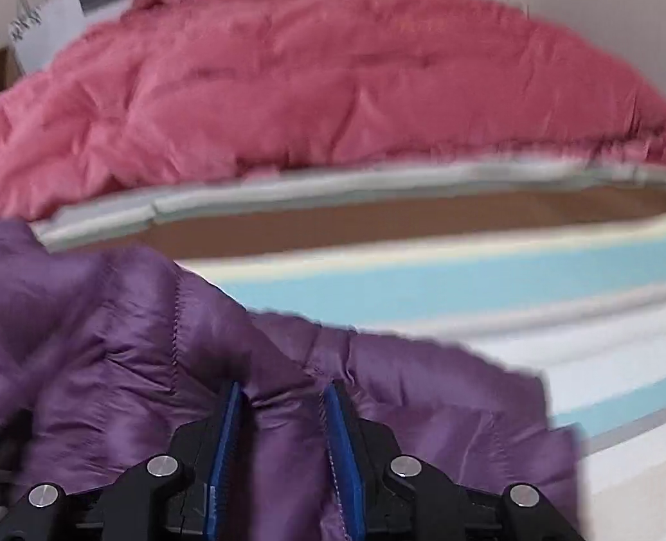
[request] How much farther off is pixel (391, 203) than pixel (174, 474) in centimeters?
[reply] Roughly 19.9 cm
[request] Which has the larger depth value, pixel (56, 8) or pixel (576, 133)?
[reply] Pixel (56, 8)
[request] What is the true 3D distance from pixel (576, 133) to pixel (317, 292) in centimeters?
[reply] Roughly 45.5 cm
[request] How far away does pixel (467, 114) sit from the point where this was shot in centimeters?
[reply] Roughly 45.4 cm
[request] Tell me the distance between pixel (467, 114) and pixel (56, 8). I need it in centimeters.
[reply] Roughly 231.3 cm
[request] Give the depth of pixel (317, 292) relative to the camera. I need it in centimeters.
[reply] Roughly 21.6 cm
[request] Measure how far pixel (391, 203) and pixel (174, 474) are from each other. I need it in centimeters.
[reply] Roughly 22.8 cm
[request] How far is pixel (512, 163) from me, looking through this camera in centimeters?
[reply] Roughly 30.1 cm
